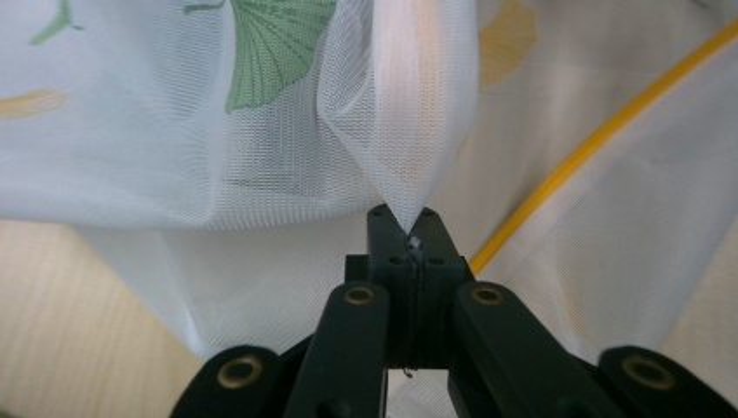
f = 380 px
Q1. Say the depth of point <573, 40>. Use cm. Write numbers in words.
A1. Seventeen centimetres

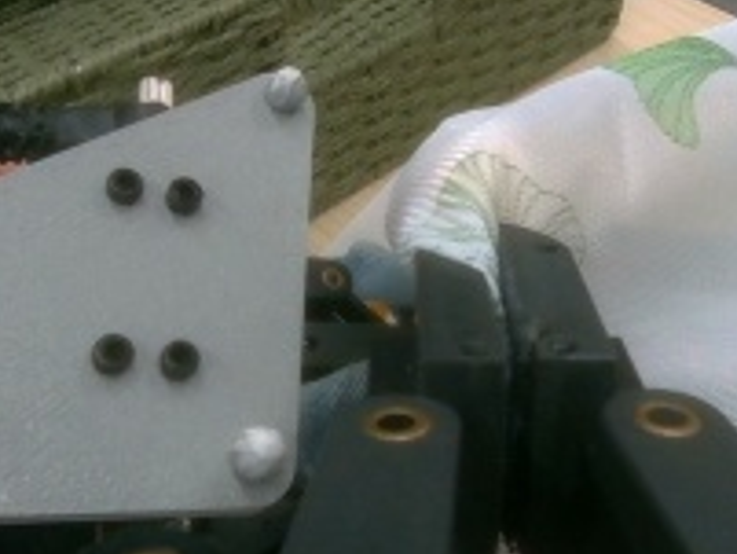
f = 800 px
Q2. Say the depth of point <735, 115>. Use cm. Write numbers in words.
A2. Nineteen centimetres

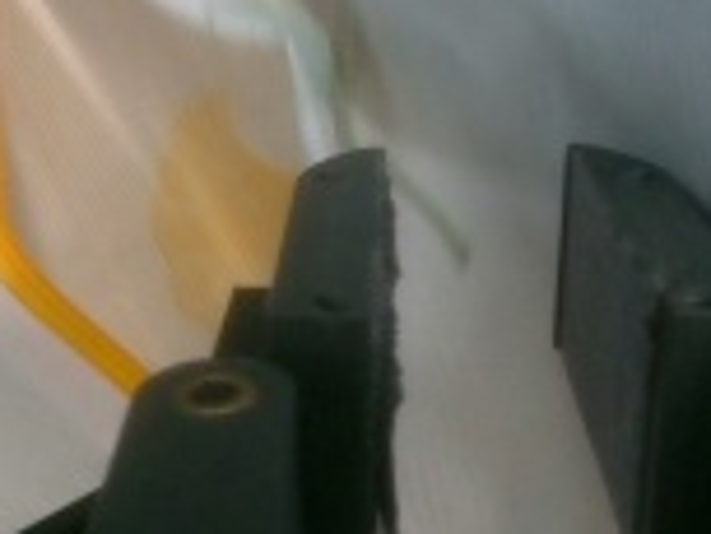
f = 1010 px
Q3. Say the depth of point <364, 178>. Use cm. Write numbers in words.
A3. Ten centimetres

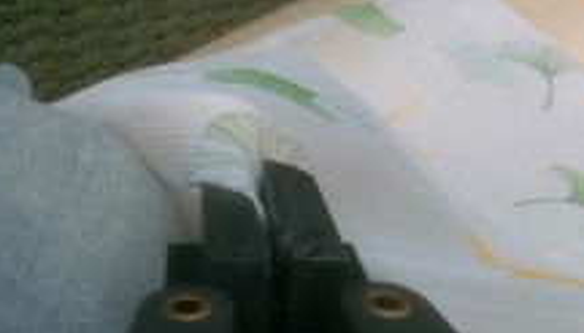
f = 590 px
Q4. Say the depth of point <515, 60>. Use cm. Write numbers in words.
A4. Forty centimetres

